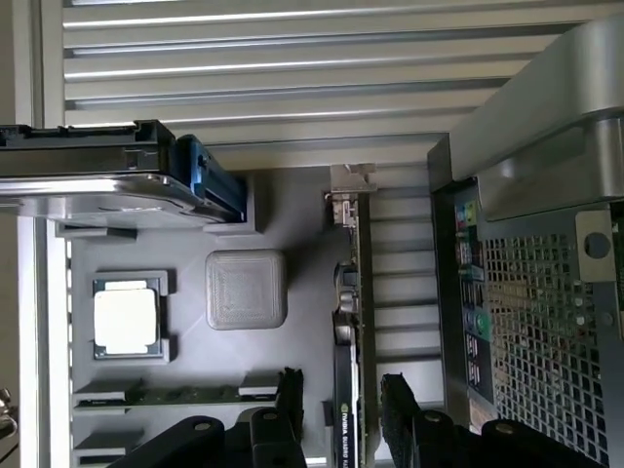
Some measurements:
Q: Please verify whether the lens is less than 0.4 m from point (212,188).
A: yes
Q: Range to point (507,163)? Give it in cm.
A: 18.9 cm
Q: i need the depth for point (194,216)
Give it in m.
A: 0.205 m
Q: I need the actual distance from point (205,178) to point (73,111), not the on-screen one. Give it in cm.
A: 20.0 cm
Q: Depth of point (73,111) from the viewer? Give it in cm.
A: 28.9 cm
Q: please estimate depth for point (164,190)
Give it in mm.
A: 146 mm
